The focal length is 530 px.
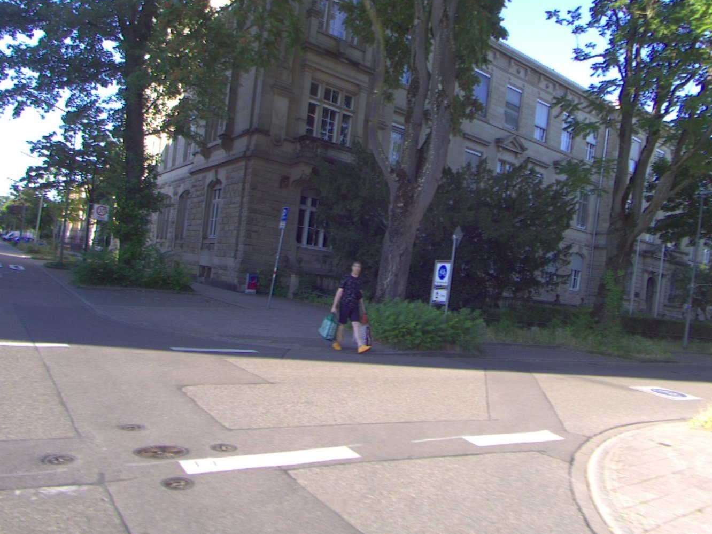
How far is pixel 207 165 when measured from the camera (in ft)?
92.1

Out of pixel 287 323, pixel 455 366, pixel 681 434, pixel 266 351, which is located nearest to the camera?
pixel 681 434

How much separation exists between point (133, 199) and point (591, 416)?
17985 millimetres

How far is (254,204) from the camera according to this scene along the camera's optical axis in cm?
2385

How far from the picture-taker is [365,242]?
20.8m

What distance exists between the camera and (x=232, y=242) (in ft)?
80.6

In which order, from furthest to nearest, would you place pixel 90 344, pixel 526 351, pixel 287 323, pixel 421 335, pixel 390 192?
1. pixel 390 192
2. pixel 526 351
3. pixel 287 323
4. pixel 421 335
5. pixel 90 344

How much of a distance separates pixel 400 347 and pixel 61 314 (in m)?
7.43

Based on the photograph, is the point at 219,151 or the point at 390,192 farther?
the point at 219,151

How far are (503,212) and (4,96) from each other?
1872cm

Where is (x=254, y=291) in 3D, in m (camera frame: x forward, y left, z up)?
(23.60, 4.50, -1.04)

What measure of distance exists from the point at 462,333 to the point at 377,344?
2.33 m

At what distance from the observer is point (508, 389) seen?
8714 mm

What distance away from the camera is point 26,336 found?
27.0 feet

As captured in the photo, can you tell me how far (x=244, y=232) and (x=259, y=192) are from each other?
6.01 ft

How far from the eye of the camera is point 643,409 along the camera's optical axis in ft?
28.7

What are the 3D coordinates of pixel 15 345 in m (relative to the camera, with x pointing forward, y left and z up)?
(7.40, 4.65, -1.04)

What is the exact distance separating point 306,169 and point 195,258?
8887mm

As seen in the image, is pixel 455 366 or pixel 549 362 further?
pixel 549 362

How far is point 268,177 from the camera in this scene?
24165 mm

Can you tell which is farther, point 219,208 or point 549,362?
point 219,208

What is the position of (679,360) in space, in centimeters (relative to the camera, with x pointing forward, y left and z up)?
(2006, -1269, -351)

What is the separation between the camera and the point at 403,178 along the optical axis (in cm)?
1460
